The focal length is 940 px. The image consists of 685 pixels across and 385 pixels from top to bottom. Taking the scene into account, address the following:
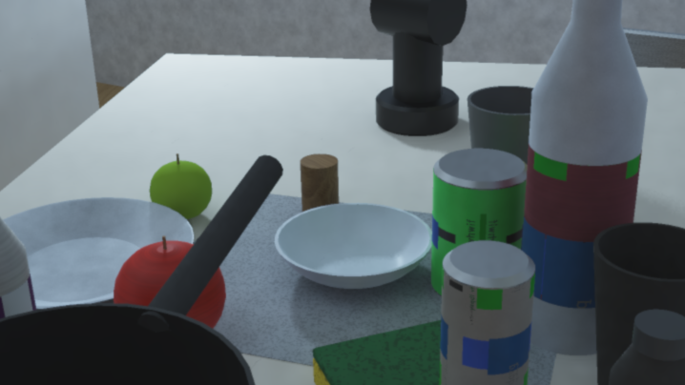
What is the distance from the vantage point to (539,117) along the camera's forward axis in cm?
63.8

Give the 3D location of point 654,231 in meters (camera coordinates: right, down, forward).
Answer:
(0.210, 0.026, 0.640)

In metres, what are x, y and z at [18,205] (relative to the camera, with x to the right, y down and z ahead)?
(-0.328, 0.013, 0.943)

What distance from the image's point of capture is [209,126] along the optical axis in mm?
1137

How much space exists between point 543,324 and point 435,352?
94mm

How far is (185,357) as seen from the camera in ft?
1.778

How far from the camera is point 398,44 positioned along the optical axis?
42.33 inches

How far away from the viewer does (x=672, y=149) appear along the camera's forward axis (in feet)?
3.413

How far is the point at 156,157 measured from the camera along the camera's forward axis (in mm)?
1050

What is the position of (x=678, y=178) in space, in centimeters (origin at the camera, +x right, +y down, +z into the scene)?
(34.2, -1.4, 96.9)

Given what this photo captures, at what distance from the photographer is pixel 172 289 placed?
1.821 feet

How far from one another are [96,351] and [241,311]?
20.6 centimetres

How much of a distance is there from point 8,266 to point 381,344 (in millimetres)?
254

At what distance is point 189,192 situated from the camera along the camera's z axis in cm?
87.5

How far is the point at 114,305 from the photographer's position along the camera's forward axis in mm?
545
